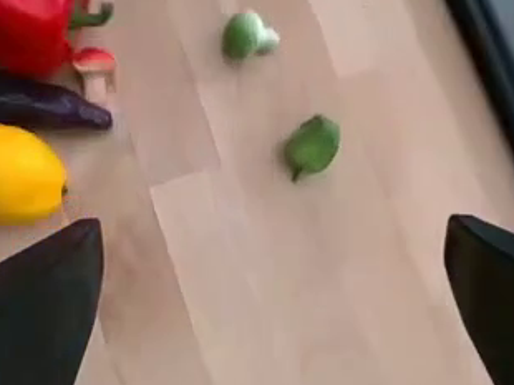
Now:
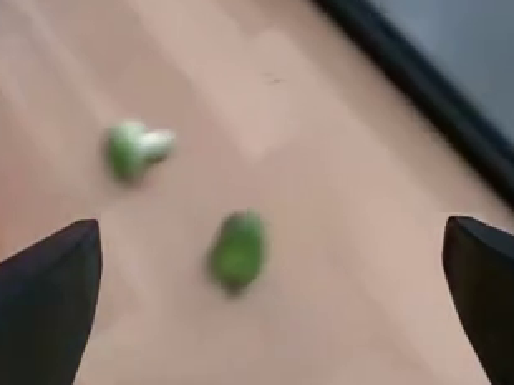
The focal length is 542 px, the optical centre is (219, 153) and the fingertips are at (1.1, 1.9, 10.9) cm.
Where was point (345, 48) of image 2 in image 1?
[440, 10]
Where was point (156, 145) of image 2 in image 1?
[270, 40]
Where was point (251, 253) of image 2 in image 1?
[323, 151]
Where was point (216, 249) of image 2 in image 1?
[292, 141]
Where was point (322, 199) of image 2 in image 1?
[384, 128]
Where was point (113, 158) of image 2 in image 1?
[227, 40]
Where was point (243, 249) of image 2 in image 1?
[316, 147]
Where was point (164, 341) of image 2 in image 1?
[234, 199]
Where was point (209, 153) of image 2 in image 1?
[304, 61]
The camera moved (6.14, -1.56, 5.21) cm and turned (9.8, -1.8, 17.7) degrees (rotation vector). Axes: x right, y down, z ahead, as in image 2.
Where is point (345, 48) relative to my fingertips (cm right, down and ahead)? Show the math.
In image 1: (440, 10)
Lens distortion: small
Without the rotation = (440, 10) rotated by (-9.8, 1.8, -17.7) degrees = (412, 43)
Shift in x = 412 - 345 = 67 px
Pixels from centre = 412 - 219 = 193 px
Depth = (focal length × move right - pixels from centre × move ahead) / shift = (542 × 6.14 - 193 × 5.21) / 67 = (3327.88 - 1005.53) / 67 = 2322.35 / 67 = 34.7 cm
Right of the camera = (x - centre x) × depth / focal length = (345 - 219) × 34.7 / 542 = 8.1 cm
Down from the camera = (y - centre y) × depth / focal length = (48 - 153) × 34.7 / 542 = -6.7 cm
Offset = (right, down, depth) - fingertips = (8.1, -6.7, 34.7) - (1.1, 1.9, 10.9) = (7.0, -8.6, 23.8) cm
Would the fingertips close on that exact spot? no
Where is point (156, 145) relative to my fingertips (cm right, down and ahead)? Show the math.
In image 1: (270, 40)
Lens distortion: small
Without the rotation = (270, 40) rotated by (-9.8, 1.8, -17.7) degrees = (264, 120)
Shift in x = 264 - 156 = 108 px
Pixels from centre = 264 - 219 = 45 px
Depth = (focal length × move right - pixels from centre × move ahead) / shift = (542 × 6.14 - 45 × 5.21) / 108 = (3327.88 - 234.45) / 108 = 3093.43 / 108 = 28.6 cm
Right of the camera = (x - centre x) × depth / focal length = (156 - 219) × 28.6 / 542 = -3.3 cm
Down from the camera = (y - centre y) × depth / focal length = (145 - 153) × 28.6 / 542 = -0.4 cm
Offset = (right, down, depth) - fingertips = (-3.3, -0.4, 28.6) - (1.1, 1.9, 10.9) = (-4.4, -2.3, 17.7) cm
Would the fingertips close on that exact spot? no
